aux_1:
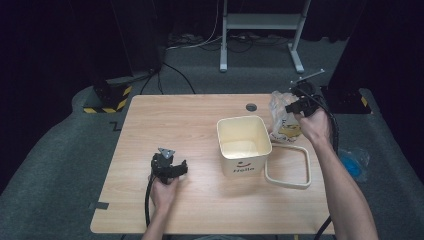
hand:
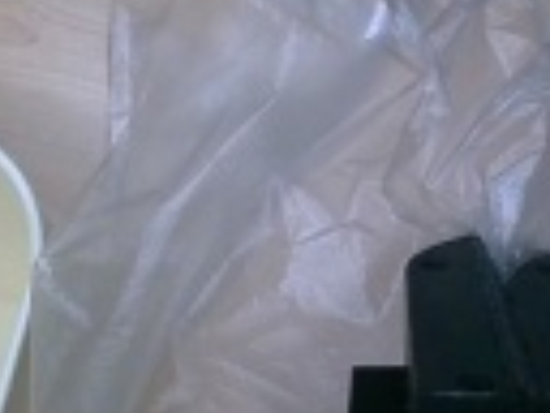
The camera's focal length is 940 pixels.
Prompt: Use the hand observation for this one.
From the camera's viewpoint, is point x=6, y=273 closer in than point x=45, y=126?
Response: Yes

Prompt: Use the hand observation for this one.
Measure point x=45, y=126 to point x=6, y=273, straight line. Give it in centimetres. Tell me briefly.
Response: Around 7.2 centimetres, point to point.

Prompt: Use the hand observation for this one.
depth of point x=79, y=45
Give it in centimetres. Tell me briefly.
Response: The camera is 35.0 centimetres from point x=79, y=45.

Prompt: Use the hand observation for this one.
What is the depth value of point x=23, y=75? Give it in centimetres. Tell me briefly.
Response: Point x=23, y=75 sits about 34.8 centimetres away.

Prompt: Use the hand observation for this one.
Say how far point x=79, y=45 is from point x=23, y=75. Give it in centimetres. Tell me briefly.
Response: Best guess: 2.2 centimetres.

